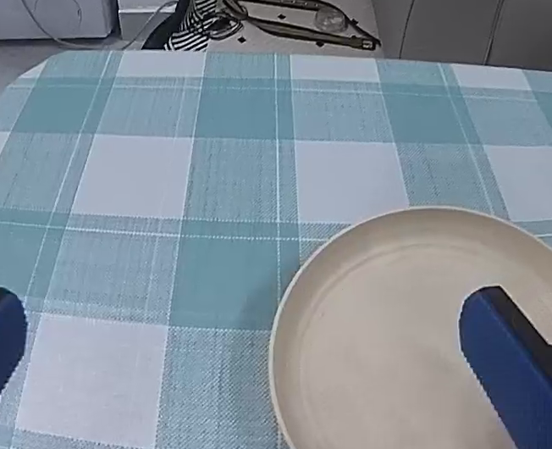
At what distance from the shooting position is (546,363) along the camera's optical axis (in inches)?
3.28

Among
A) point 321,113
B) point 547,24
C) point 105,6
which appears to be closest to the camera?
point 321,113

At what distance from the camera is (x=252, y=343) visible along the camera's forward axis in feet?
0.918

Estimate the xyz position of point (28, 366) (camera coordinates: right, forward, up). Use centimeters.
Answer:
(-13.5, 25.9, -8.4)

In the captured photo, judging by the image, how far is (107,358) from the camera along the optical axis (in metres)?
0.267

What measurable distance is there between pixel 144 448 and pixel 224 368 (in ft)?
0.201

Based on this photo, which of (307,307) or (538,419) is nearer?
(538,419)

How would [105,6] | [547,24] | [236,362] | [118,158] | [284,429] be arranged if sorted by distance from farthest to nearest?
1. [105,6]
2. [547,24]
3. [118,158]
4. [236,362]
5. [284,429]

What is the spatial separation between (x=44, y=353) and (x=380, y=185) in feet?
0.793

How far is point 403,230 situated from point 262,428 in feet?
0.462

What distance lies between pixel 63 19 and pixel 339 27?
2.320 ft

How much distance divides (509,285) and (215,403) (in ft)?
0.605

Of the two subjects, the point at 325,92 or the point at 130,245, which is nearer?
the point at 130,245

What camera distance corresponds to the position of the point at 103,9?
1121 millimetres

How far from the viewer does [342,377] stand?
10.62 inches

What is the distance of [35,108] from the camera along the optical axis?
38.5 cm

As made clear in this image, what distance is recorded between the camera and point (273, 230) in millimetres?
328

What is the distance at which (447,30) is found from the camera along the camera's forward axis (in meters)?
0.922

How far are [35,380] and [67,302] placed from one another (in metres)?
0.053

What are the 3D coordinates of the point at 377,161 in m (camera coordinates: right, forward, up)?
(0.073, 0.368, 0.044)

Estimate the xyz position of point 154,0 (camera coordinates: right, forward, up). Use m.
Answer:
(-0.293, 1.143, 0.536)

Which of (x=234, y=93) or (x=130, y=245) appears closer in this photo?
(x=130, y=245)

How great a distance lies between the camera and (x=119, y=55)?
1.415 ft
